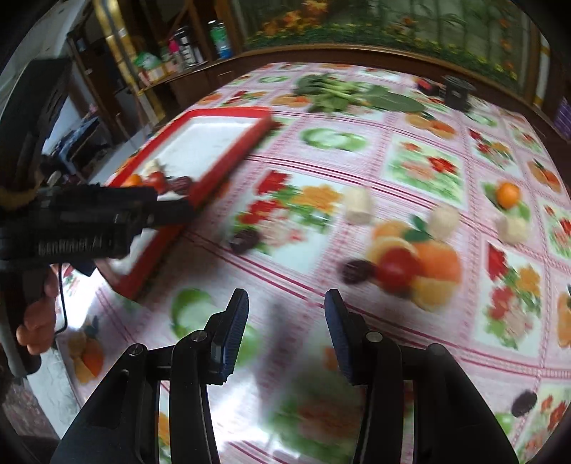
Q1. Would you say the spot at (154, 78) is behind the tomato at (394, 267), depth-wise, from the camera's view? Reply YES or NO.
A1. YES

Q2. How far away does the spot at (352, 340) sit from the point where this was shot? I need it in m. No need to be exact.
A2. 0.08 m

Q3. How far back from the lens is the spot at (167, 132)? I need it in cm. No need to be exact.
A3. 33 cm

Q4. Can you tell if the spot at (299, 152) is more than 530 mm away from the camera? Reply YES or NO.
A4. NO

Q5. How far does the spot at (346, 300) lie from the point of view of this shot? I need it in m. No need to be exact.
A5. 0.15 m

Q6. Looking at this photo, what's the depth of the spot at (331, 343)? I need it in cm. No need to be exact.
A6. 13 cm

